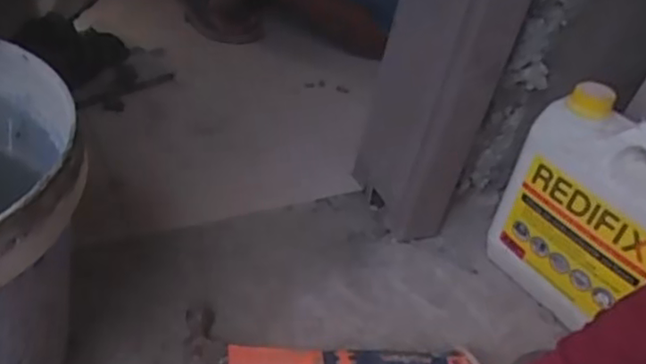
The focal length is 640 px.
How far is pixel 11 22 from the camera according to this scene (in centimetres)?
128.5

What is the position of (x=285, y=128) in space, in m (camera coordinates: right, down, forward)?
(-0.071, -0.094, 1.115)

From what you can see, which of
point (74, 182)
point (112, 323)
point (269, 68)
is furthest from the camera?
point (269, 68)

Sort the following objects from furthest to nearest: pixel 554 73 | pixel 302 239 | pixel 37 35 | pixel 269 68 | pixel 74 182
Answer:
pixel 269 68, pixel 37 35, pixel 302 239, pixel 554 73, pixel 74 182

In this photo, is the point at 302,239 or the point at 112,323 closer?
the point at 112,323

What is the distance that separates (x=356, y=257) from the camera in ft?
2.97

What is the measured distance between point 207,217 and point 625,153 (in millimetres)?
501

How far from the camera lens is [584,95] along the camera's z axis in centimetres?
77.5

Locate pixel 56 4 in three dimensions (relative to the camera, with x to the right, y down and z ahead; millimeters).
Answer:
(-607, -408, 1354)

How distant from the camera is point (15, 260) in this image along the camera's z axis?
41.9cm

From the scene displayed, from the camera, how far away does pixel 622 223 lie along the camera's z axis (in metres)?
0.74

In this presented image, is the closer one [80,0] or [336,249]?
[336,249]

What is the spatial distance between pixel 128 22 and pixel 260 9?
279 mm

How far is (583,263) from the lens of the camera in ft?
2.60

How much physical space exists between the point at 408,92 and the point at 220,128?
1.146 feet

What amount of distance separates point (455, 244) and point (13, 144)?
0.61 metres

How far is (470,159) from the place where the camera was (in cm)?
89.0

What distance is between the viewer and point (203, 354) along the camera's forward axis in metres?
0.69

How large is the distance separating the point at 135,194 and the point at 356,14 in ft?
2.19

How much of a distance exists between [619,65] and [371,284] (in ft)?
1.35

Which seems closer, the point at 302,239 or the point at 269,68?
the point at 302,239

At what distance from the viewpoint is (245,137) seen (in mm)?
1065

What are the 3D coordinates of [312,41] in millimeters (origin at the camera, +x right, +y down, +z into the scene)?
(-28, -293, 1338)
